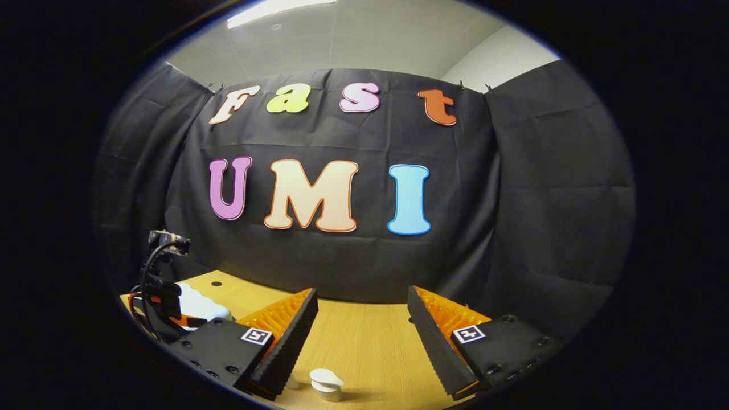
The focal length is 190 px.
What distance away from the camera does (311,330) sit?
451 millimetres

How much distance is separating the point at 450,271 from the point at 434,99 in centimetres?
96.3

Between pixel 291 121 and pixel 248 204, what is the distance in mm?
465

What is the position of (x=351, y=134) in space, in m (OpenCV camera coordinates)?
(-0.056, -0.359, 0.712)

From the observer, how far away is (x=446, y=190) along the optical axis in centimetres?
69.4

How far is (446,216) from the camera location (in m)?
0.680

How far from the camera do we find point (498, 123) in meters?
0.680

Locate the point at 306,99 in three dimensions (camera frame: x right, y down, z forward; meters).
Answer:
(-0.287, -0.615, 0.716)

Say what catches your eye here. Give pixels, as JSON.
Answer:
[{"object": "white pump bottle", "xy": [326, 384]}]

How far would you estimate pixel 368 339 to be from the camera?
439 mm

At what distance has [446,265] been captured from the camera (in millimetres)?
687

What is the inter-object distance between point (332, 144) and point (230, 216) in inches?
22.06

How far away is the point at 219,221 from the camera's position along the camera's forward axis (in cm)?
63.7

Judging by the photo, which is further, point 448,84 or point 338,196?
point 448,84

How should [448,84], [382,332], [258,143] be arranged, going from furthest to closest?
1. [448,84]
2. [258,143]
3. [382,332]

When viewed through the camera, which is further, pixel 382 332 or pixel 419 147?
pixel 419 147

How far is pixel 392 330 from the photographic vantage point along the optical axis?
489 millimetres

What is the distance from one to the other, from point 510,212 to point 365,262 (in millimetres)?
678
